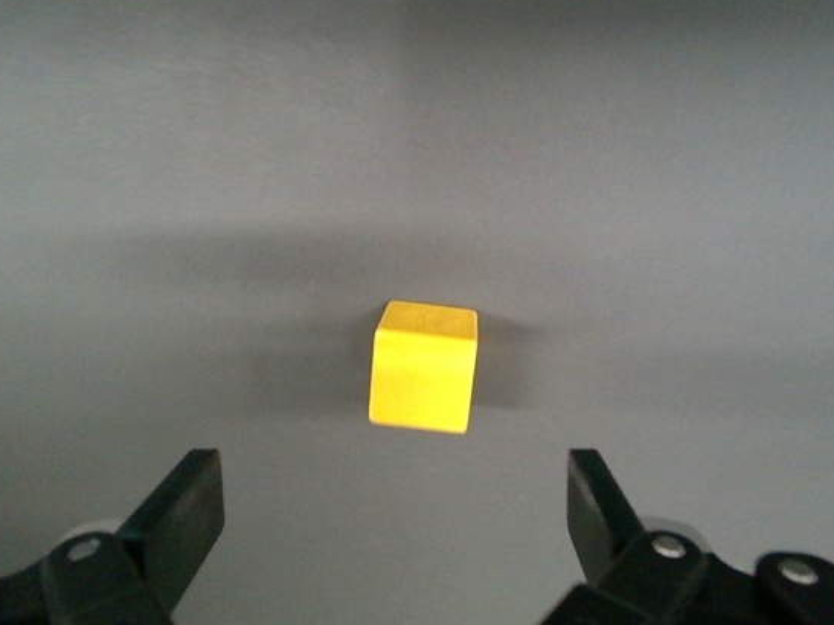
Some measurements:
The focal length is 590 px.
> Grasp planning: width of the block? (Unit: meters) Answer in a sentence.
My estimate is 0.047 m.
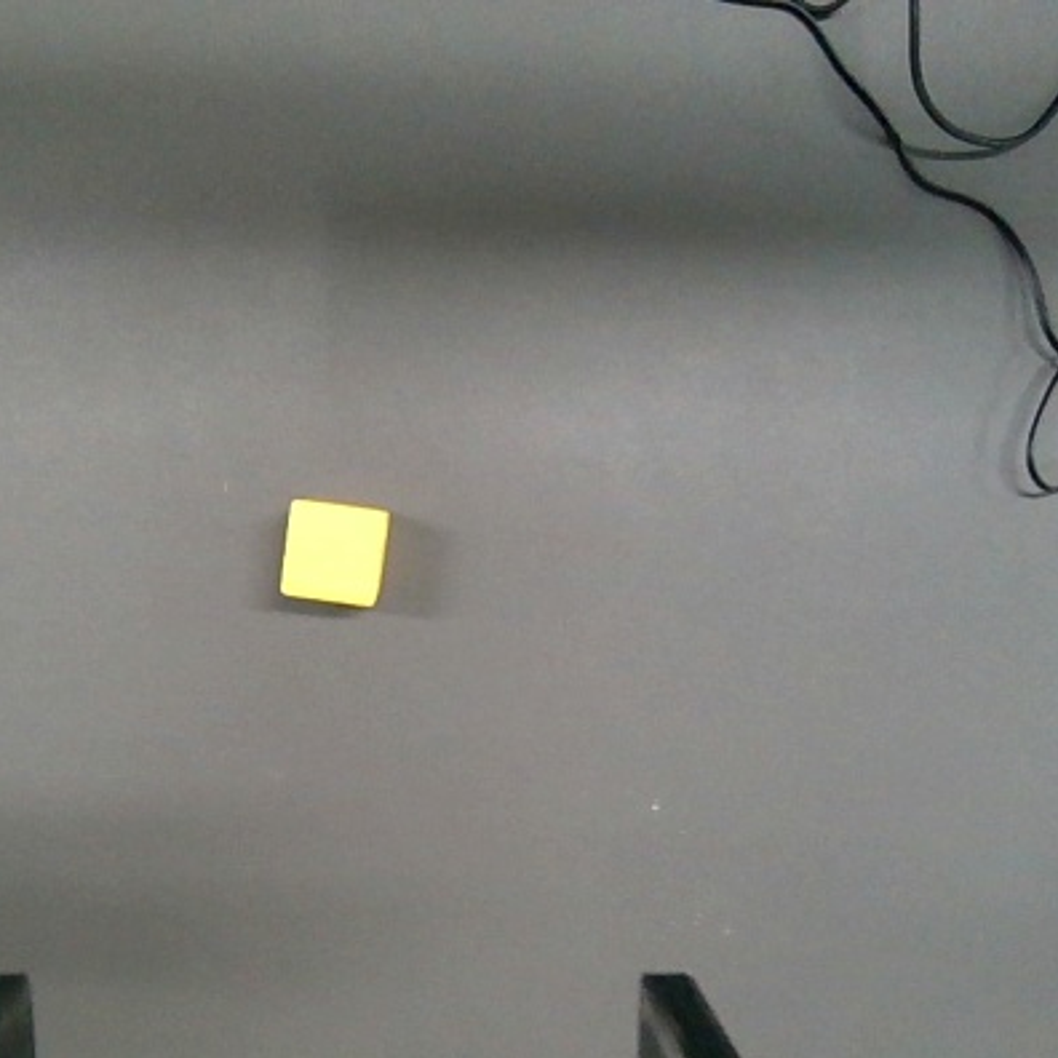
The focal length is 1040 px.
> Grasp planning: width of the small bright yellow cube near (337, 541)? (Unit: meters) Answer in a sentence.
My estimate is 0.050 m.
